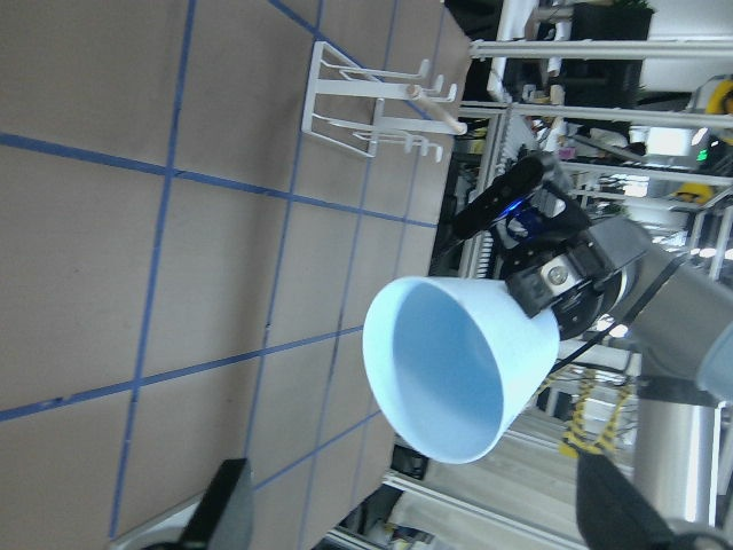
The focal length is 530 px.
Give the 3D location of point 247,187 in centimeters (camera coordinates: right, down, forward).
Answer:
(-16.2, -11.9, 70.6)

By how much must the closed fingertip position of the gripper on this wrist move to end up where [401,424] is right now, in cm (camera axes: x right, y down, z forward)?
(0.2, 1.0, 8.2)

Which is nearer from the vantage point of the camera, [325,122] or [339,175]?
[325,122]

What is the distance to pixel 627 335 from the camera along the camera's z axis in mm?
437

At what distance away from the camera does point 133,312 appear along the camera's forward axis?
57.7 cm

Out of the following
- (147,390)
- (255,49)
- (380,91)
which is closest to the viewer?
(147,390)

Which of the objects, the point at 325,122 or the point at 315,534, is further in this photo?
the point at 315,534

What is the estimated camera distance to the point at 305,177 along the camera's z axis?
0.82 metres

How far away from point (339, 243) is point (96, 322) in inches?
19.56

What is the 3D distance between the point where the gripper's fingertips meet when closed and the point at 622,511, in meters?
0.06

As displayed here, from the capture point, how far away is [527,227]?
0.37m

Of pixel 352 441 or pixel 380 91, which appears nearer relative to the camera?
pixel 380 91

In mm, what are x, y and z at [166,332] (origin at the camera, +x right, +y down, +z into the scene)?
(-240, 66, 627)

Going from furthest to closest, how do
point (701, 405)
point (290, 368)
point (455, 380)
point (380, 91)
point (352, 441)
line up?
point (352, 441) > point (290, 368) > point (380, 91) > point (701, 405) > point (455, 380)

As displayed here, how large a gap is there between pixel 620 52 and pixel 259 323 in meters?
1.06

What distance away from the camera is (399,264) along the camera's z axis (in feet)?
4.11

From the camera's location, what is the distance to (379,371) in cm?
23.6

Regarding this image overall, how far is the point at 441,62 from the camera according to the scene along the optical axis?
4.004 feet

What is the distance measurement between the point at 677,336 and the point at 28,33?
0.56 m

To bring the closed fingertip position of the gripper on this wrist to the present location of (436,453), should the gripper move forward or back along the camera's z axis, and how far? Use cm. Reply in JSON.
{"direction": "forward", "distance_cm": 7.7}

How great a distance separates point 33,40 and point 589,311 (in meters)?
0.47

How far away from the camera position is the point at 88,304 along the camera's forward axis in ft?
1.72

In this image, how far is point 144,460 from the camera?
2.082 ft

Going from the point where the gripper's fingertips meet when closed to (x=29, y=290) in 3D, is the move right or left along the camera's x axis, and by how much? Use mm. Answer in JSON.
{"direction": "left", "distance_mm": 313}

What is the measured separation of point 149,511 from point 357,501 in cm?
74.5

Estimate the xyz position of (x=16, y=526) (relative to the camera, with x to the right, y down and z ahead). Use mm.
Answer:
(-335, 237, 501)

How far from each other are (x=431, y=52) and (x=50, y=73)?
34.37 inches
